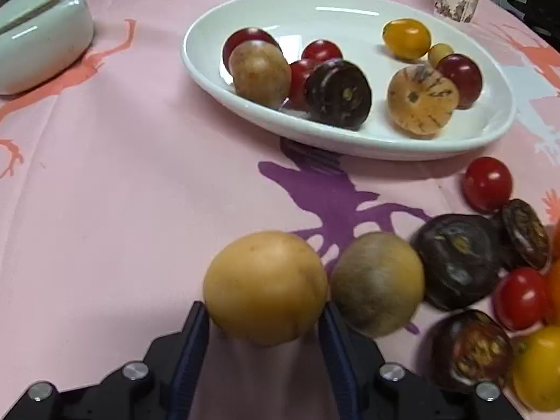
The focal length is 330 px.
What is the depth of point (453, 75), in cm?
18.7
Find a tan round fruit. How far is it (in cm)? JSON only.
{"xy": [266, 288], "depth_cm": 10.5}
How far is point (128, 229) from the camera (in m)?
0.155
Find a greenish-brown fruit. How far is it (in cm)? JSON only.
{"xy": [377, 281], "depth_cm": 10.9}
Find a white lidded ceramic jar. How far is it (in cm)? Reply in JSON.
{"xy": [35, 37], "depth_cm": 21.3}
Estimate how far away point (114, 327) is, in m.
0.129
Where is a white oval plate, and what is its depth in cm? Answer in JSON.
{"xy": [497, 128], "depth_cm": 15.5}
